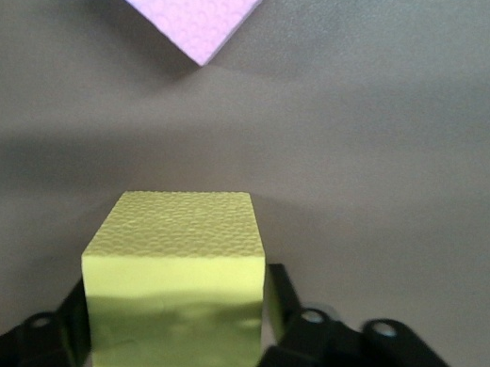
Prompt: Give the straight-line distance between the yellow block at [176, 290] and the tool tip.
A: 0.032 metres B: 0.053 metres
Response: B

